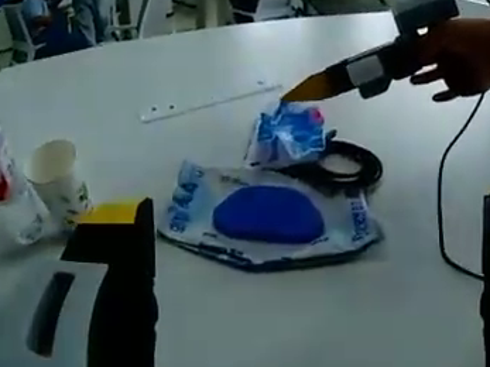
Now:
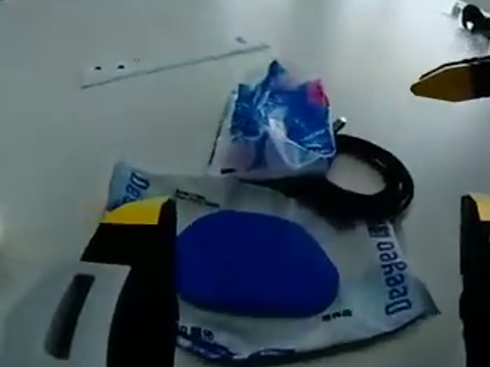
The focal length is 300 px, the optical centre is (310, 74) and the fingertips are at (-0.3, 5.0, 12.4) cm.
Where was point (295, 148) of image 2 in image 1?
[297, 146]
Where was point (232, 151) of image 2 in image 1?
[258, 151]
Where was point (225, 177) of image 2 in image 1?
[253, 167]
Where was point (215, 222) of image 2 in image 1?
[245, 192]
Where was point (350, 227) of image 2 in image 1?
[335, 194]
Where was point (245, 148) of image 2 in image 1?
[265, 148]
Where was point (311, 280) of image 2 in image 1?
[305, 222]
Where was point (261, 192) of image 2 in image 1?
[277, 175]
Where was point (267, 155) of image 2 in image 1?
[279, 152]
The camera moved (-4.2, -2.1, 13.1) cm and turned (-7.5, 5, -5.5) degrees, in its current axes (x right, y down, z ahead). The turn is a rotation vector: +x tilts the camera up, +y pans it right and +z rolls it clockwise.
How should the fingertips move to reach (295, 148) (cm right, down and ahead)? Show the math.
In image 1: (297, 146)
Lens distortion: small
Corrected for the turn = (297, 146) rotated by (7.5, -5, 5.5) degrees = (266, 103)
Shift in y = 103 − 148 = -45 px
Pixels from centre = 103 − 74 = 29 px
Depth = (focal length × move down − pixels from centre × move ahead) ÷ shift = (300 × (-2.1) − 29 × 13.1) ÷ (-45) = (-630 − 379.9) ÷ (-45) = -1009.9 ÷ (-45) = 22.4 cm
Right of the camera ≈ -1.1 cm
Down from the camera ≈ 5.7 cm
From the fingertips = (right, down, depth) − fingertips = (-1.1, 5.7, 22.4) − (-0.3, 5.0, 12.4) = (-0.8, 0.7, 10.0) cm
Would the fingertips close on that exact spot? no
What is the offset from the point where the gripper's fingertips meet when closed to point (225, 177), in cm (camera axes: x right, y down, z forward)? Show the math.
In image 1: (253, 167)
Lens distortion: small
Corrected for the turn = (253, 167) rotated by (7.5, -5, 5.5) degrees = (221, 120)
Shift in y = 120 − 177 = -57 px
Pixels from centre = 120 − 74 = 46 px
Depth = (focal length × move down − pixels from centre × move ahead) ÷ shift = (300 × (-2.1) − 46 × 13.1) ÷ (-57) = (-630 − 602.6) ÷ (-57) = -1232.6 ÷ (-57) = 21.6 cm
Right of the camera ≈ -6.6 cm
Down from the camera ≈ 7.9 cm
From the fingertips = (right, down, depth) − fingertips = (-6.6, 7.9, 21.6) − (-0.3, 5.0, 12.4) = (-6.3, 2.9, 9.2) cm
Would the fingertips close on that exact spot? no
